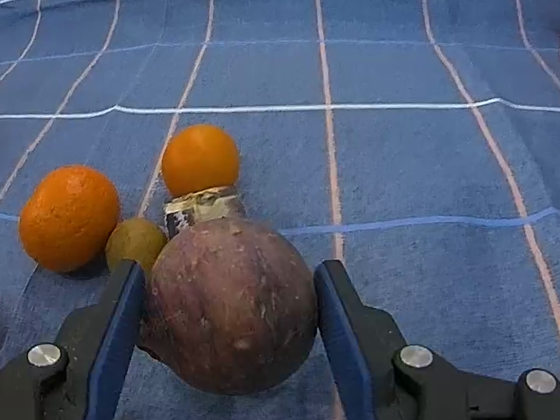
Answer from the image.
width of the large dull purple fruit in scene:
4.3 cm
the large dull purple fruit camera distance:
9.8 cm
